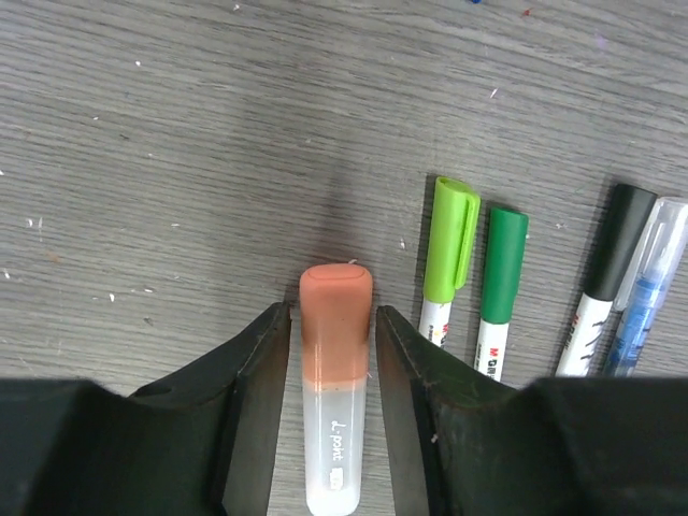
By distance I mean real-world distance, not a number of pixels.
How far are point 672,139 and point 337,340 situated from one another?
13.1 centimetres

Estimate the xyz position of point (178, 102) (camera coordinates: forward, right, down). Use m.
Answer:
(0.126, -0.048, -0.048)

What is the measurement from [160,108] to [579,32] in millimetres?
128

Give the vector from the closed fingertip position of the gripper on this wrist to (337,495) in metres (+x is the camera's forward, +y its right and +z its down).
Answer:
(0.024, 0.002, 0.078)

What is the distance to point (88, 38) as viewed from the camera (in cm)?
11.8

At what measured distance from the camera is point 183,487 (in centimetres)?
5.7

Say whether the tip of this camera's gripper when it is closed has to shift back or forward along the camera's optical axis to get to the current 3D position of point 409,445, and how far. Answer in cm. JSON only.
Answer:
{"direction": "back", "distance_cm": 6.7}

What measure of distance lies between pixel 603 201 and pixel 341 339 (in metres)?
0.104

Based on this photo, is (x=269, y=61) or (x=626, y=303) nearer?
(x=269, y=61)

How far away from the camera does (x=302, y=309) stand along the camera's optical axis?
14.0 centimetres

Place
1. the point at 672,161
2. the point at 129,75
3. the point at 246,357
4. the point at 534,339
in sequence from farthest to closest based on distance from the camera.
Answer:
the point at 534,339 → the point at 672,161 → the point at 129,75 → the point at 246,357

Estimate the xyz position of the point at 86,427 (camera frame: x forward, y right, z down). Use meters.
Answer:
(0.036, -0.021, 0.014)

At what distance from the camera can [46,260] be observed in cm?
14.2

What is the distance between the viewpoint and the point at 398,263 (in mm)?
151

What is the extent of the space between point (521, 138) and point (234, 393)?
4.67 inches

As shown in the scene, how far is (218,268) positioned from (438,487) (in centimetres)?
10.4

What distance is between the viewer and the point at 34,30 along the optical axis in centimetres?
11.6

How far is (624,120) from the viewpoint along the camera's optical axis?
13.7 cm

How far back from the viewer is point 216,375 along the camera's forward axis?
3.26 inches

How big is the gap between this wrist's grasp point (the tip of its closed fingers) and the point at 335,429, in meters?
0.046

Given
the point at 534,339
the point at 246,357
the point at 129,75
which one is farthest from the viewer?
the point at 534,339

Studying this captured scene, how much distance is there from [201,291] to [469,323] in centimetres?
10.1

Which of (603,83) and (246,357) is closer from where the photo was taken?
(246,357)

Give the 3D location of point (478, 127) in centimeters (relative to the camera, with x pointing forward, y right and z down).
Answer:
(13.5, 4.5, -4.3)

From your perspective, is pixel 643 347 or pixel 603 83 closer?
pixel 603 83

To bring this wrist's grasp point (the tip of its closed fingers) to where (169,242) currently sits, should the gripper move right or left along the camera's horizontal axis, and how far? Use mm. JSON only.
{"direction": "left", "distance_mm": 55}

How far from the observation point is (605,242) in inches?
5.78
